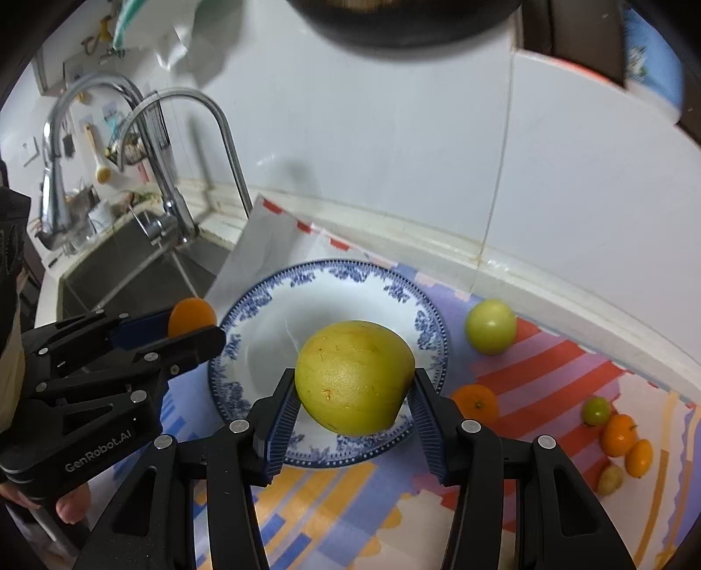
Query: will need to grip the large green fruit at column 354, row 372, how wide is it
Result: 43 mm.
Query: Can you tell me whether the blue-rimmed white plate at column 274, row 319 or the large green fruit at column 354, row 372 is closer to the camera?
Result: The large green fruit.
Query: Estimate the distance that separates the large green fruit at column 354, row 372 and the small orange at column 476, row 400.
Result: 120 mm.
